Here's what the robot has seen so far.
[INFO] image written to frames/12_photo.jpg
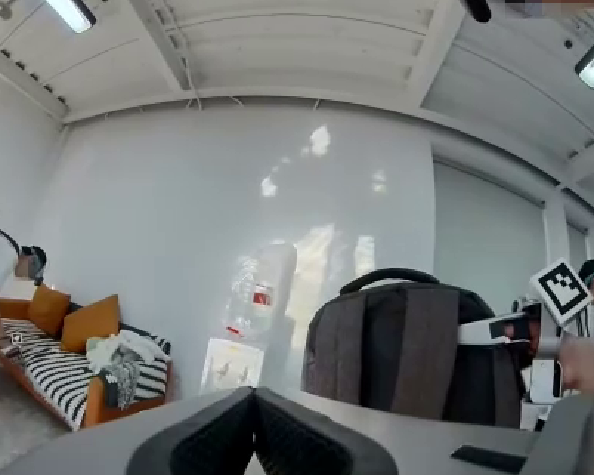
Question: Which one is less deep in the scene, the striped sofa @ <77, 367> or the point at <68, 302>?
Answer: The striped sofa @ <77, 367>.

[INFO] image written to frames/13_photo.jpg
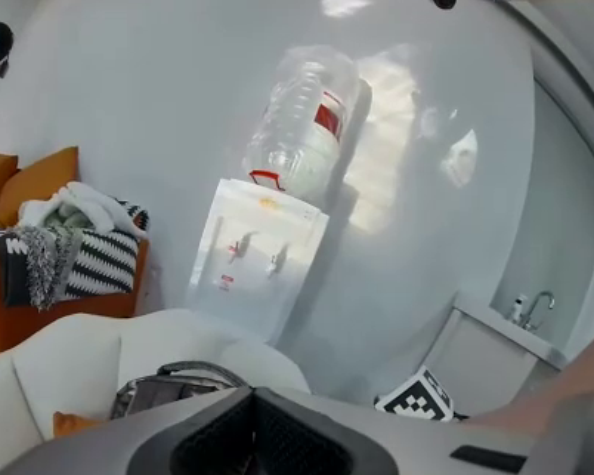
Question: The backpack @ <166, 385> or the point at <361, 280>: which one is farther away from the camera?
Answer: The point at <361, 280>.

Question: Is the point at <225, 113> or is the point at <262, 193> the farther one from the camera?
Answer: The point at <225, 113>.

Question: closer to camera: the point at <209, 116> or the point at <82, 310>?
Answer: The point at <82, 310>.

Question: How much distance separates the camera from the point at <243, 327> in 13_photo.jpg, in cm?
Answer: 57.7 cm.

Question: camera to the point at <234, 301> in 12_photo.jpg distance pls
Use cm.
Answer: 109.2 cm.

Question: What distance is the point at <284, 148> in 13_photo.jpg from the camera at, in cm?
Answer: 59.7 cm.

